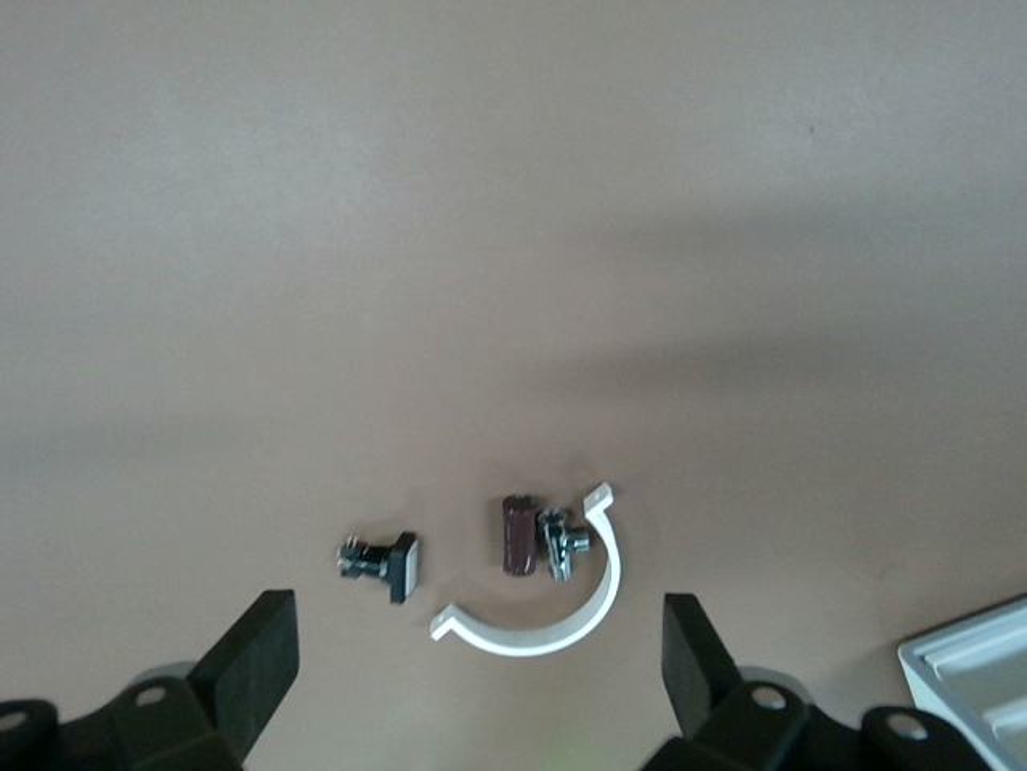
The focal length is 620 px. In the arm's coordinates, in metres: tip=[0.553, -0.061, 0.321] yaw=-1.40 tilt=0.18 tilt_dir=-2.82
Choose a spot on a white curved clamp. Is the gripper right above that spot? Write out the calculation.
White curved clamp: pixel (498, 641)
Spot straight below the gripper: (493, 362)
Offset right in the image ≈ -0.002 m
Offset up in the image ≈ -0.248 m
Image right, in the arm's axes = (cos(yaw), sin(yaw)) = (cos(-1.40), sin(-1.40)) = (0.170, -0.985)
Image up, in the arm's axes = (-sin(yaw), cos(yaw)) = (0.985, 0.170)
Move = offset right × image right + offset up × image up = -0.002 × (0.170, -0.985) + (-0.248) × (0.985, 0.170) = (-0.245, -0.040) m
Target = tip + move = (0.553, -0.061) + (-0.245, -0.040) = (0.308, -0.101) m
Length of the move = √((-0.245)² + (-0.040)²) = 0.248 m
Lined up (within 0.02 m)? 0.248 ≥ 0.02, so no
